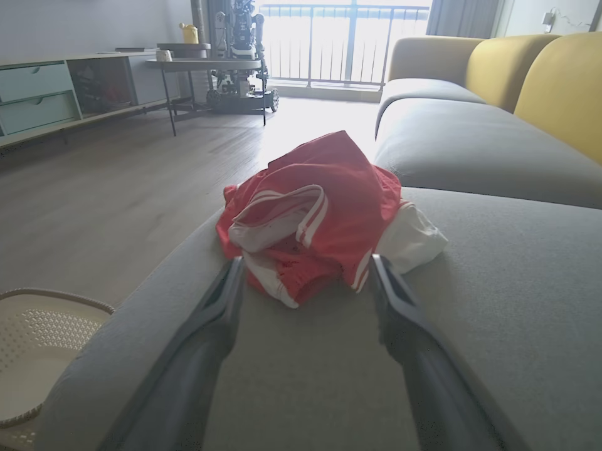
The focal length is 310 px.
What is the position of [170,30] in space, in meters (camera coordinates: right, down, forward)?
(-1.212, -1.811, 2.752)

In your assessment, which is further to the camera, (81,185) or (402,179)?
(81,185)

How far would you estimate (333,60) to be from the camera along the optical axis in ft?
11.301

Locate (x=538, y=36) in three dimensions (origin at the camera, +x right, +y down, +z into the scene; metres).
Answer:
(1.112, -0.886, 1.349)

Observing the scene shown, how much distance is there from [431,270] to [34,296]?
2.425 feet

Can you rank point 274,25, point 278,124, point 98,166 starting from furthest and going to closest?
1. point 274,25
2. point 278,124
3. point 98,166

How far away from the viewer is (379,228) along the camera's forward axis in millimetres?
274

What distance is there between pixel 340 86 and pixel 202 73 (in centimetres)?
158.0

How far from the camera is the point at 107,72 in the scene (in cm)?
208.2

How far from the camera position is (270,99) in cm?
280.7

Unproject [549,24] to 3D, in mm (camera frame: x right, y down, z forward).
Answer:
(1458, -1182, 1678)

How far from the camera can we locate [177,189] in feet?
4.579

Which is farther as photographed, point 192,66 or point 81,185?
point 192,66

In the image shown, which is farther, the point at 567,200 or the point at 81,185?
the point at 81,185

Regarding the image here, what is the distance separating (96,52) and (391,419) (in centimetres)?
282.1

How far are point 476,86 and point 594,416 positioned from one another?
7.347 ft

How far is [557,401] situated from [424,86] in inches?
78.39

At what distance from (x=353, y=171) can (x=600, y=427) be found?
257mm

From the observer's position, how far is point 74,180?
1467 millimetres

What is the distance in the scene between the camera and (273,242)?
0.308m

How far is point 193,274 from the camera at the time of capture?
32.6cm

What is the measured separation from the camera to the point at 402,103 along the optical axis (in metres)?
1.367

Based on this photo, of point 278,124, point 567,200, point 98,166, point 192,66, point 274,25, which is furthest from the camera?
point 274,25
